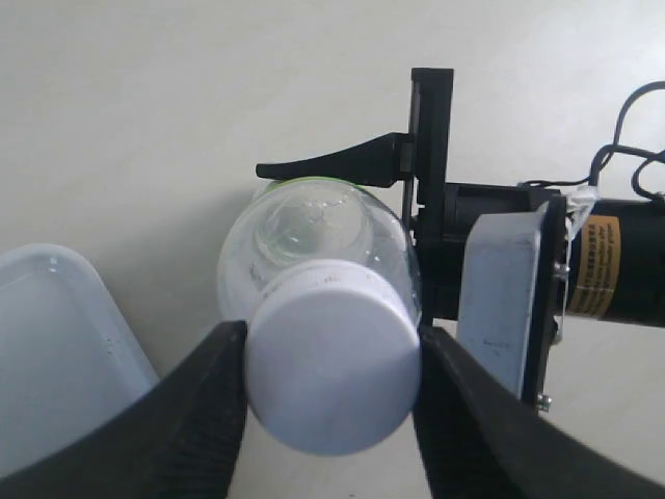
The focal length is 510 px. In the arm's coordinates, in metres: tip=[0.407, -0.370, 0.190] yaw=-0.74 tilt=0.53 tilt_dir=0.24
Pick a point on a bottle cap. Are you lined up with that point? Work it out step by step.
Bottle cap: at (333, 359)
Where the gripper would land: (228, 302)
Gap right in the picture ≈ -0.007 m (measured in the arm's xy plane; from this camera angle, the point appears right of the landing spot)
Gap up in the picture ≈ 0.005 m (measured in the arm's xy plane; from this camera angle, the point appears below the landing spot)
Picture right, in the arm's axes = (cos(yaw), sin(yaw)) = (cos(-0.74), sin(-0.74)) = (0.738, -0.674)
Picture up, in the arm's axes = (-sin(yaw), cos(yaw)) = (0.674, 0.738)
Move = gap right · picture right + gap up · picture up = -0.007 · (0.738, -0.674) + 0.005 · (0.674, 0.738) = (-0.002, 0.008) m
Goal = tip + move = (0.407, -0.370) + (-0.002, 0.008) = (0.405, -0.362) m
Distance to move = √((-0.002)² + 0.008²) = 0.008 m
Lined up (within 0.02 m)? 0.008 < 0.02, so yes
